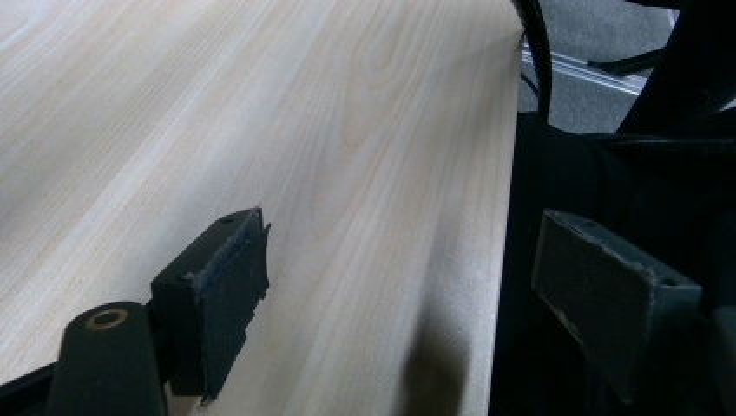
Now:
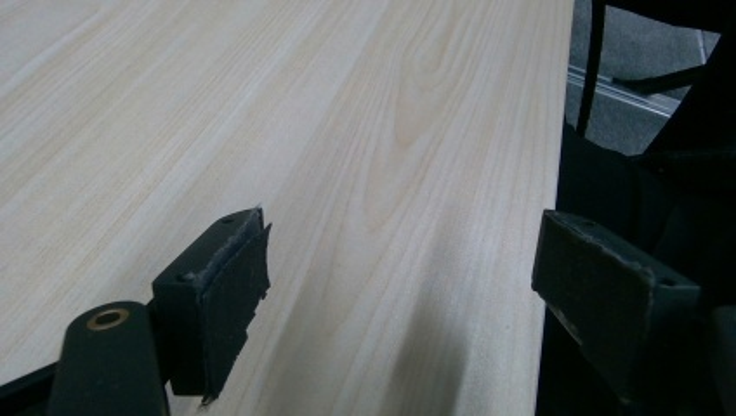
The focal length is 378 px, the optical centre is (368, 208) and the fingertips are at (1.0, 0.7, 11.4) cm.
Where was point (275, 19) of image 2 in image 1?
[218, 23]
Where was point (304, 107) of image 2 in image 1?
[248, 113]
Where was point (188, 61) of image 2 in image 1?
[125, 71]
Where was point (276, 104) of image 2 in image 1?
[219, 112]
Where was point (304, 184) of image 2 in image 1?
[248, 194]
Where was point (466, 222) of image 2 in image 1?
[416, 223]
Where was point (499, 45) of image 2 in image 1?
[451, 39]
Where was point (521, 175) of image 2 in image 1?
[474, 171]
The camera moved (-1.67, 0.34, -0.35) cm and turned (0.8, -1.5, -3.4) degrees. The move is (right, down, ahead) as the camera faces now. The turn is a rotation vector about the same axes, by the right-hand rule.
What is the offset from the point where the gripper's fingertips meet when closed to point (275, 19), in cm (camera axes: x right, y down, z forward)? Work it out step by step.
Same point in image 1: (218, 23)
Lens distortion: small
With the camera's turn undone = (218, 23) rotated by (-0.8, 1.5, 3.4) degrees = (241, 23)
Shift in x = 241 - 275 = -34 px
Pixels from centre = 241 - 368 = -127 px
Depth = (focal length × move right - pixels from centre × move ahead) / shift = (378 × (-1.67) - (-127) × (-0.35)) / (-34) = (-631.26 - 44.45) / (-34) = -675.71 / (-34) = 19.9 cm
Right of the camera = (x - centre x) × depth / focal length = (275 - 368) × 19.9 / 378 = -4.9 cm
Down from the camera = (y - centre y) × depth / focal length = (19 - 208) × 19.9 / 378 = -9.9 cm
From the fingertips = (right, down, depth) - fingertips = (-4.9, -9.9, 19.9) - (1.0, 0.7, 11.4) = (-5.9, -10.6, 8.5) cm
Between the fingers? no
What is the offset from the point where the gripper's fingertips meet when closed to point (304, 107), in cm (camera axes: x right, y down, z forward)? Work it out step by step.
Same point in image 1: (248, 113)
Lens distortion: small
With the camera's turn undone = (248, 113) rotated by (-0.8, 1.5, 3.4) degrees = (265, 113)
Shift in x = 265 - 304 = -39 px
Pixels from centre = 265 - 368 = -103 px
Depth = (focal length × move right - pixels from centre × move ahead) / shift = (378 × (-1.67) - (-103) × (-0.35)) / (-39) = (-631.26 - 36.05) / (-39) = -667.31 / (-39) = 17.1 cm
Right of the camera = (x - centre x) × depth / focal length = (304 - 368) × 17.1 / 378 = -2.9 cm
Down from the camera = (y - centre y) × depth / focal length = (107 - 208) × 17.1 / 378 = -4.6 cm
From the fingertips = (right, down, depth) - fingertips = (-2.9, -4.6, 17.1) - (1.0, 0.7, 11.4) = (-3.9, -5.3, 5.7) cm
Between the fingers? no
